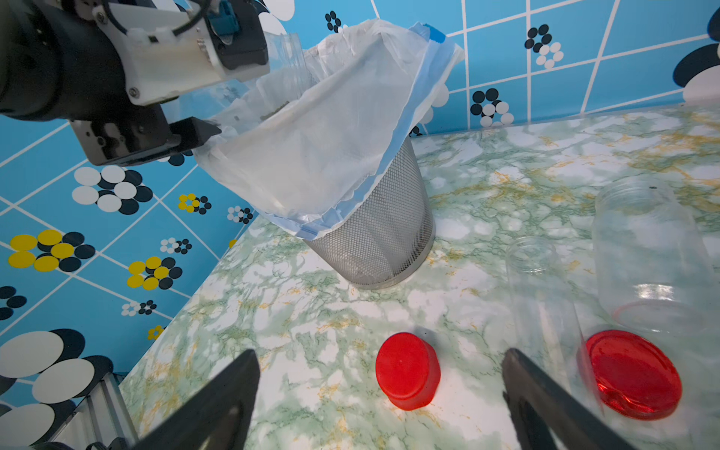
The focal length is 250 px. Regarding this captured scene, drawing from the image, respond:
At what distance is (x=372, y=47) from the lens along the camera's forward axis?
0.21 m

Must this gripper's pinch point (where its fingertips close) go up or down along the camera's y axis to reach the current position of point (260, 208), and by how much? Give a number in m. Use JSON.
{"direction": "up", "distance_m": 0.061}

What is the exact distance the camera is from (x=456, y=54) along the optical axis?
0.21 m

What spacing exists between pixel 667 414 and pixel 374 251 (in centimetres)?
28.7

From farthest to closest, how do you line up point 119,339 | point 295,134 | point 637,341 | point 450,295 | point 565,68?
point 119,339 > point 565,68 > point 450,295 > point 637,341 > point 295,134

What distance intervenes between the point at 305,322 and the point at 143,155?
0.30 m

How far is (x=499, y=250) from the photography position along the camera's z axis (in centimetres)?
35.1

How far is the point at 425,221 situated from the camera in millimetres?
372

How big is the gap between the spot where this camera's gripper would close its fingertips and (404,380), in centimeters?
20.5

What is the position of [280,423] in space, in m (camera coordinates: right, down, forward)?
(-0.120, 0.243, 0.320)

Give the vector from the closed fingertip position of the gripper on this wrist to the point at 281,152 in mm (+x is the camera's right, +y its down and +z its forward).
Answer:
(-74, -100, 102)

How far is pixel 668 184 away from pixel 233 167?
498mm

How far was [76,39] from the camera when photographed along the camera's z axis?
139 mm

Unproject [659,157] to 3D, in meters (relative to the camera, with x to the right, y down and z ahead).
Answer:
(0.389, -0.080, 0.342)

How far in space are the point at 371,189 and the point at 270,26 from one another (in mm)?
605

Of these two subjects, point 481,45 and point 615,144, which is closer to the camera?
point 615,144

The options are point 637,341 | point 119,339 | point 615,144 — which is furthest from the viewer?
point 119,339

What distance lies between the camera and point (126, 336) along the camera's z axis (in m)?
0.56

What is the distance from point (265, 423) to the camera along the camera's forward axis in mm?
329

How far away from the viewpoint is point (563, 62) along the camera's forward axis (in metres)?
0.43

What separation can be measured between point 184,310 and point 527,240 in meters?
0.69

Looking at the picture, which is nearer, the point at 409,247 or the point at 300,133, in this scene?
the point at 300,133

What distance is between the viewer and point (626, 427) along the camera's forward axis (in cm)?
20.7

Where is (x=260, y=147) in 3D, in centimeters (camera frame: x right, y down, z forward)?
(-8.8, -5.2, 19.3)

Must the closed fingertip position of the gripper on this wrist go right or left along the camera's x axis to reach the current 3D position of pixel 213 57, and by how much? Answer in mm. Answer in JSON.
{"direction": "left", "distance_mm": 101}

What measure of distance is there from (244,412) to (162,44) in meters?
0.19

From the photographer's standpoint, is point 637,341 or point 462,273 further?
point 462,273
